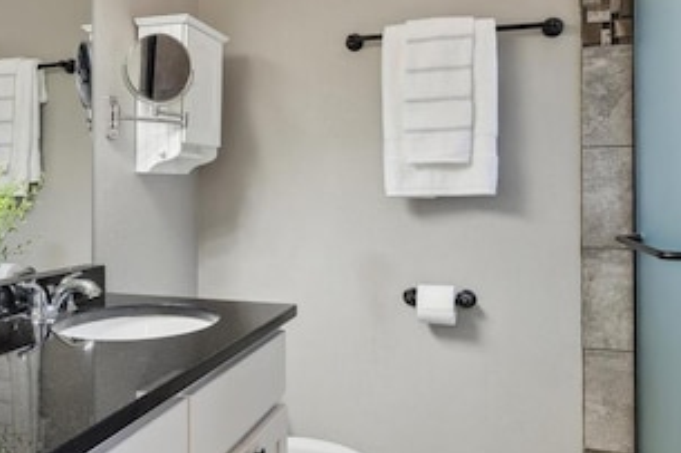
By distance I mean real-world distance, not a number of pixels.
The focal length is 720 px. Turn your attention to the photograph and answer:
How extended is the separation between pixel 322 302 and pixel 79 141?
1.09 meters

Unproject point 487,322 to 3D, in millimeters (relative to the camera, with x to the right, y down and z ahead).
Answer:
(453, 304, 2489)

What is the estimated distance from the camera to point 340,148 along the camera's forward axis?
2.56 m

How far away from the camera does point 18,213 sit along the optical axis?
5.44 ft

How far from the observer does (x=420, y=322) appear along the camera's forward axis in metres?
2.53

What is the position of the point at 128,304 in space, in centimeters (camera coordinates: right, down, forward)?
(-55, 20, 182)

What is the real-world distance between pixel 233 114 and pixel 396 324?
0.94m

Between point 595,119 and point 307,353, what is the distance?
121cm

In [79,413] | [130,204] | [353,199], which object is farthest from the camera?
[353,199]

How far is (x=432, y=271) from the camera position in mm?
2511

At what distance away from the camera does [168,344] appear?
1.38 metres

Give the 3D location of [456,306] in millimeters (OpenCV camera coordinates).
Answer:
(358, 257, 2489)

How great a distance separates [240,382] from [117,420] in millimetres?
558

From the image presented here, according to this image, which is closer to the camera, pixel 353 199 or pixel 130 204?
pixel 130 204

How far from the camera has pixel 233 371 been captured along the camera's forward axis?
4.89ft

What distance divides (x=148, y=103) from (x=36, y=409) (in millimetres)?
1314

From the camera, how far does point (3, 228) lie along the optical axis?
5.29 feet

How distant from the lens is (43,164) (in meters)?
1.75

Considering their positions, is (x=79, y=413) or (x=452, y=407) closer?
(x=79, y=413)

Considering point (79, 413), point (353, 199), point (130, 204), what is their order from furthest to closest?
point (353, 199), point (130, 204), point (79, 413)

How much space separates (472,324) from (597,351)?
364mm

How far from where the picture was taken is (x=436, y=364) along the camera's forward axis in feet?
8.29

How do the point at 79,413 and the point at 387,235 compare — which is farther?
the point at 387,235
